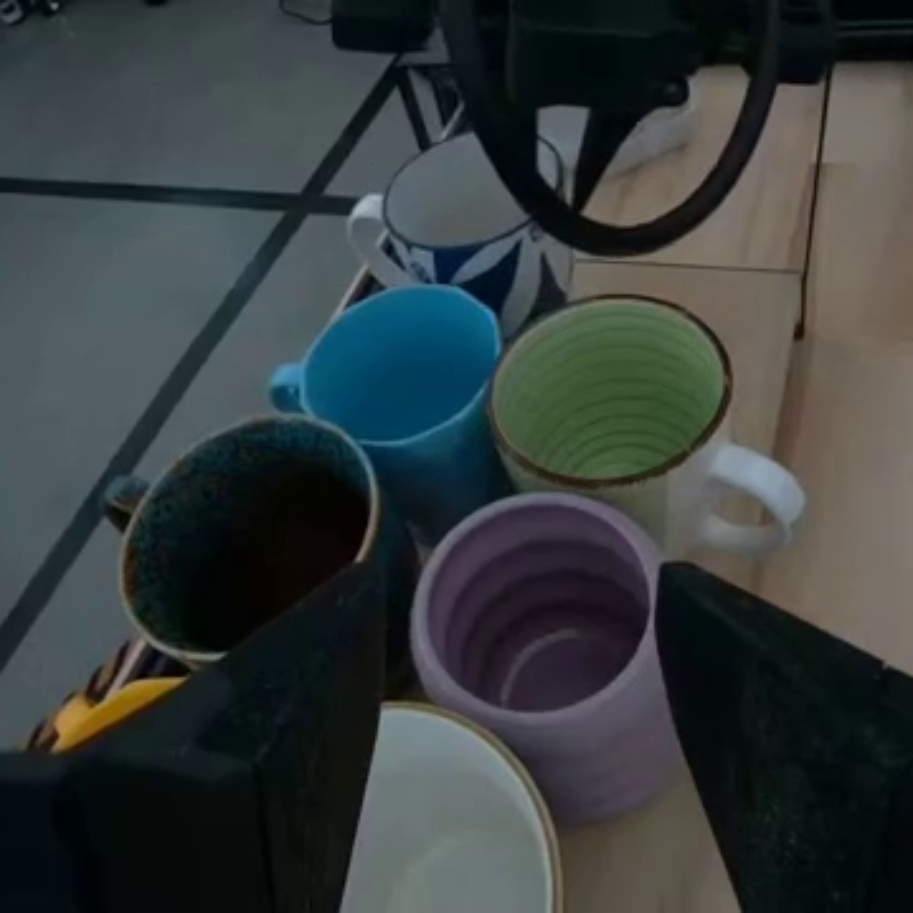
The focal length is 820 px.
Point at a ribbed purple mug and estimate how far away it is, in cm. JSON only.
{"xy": [536, 597], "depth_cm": 30.2}
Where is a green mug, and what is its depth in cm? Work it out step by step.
Location: (609, 391)
Endpoints: (505, 355), (799, 487)
Size in the image = √((799 − 505)² + (487 − 355)²) = 322 px
Actual size ≈ 11.6 cm
Distance = focal length × actual size ÷ size in the image = 820 × 11.6 ÷ 322 = 29.5 cm
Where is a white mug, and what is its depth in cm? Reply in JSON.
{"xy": [467, 242], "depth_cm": 35.7}
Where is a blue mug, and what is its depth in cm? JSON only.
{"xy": [389, 379], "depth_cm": 37.8}
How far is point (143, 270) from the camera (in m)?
2.26
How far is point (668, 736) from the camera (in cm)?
26.1
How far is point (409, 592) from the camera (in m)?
0.29
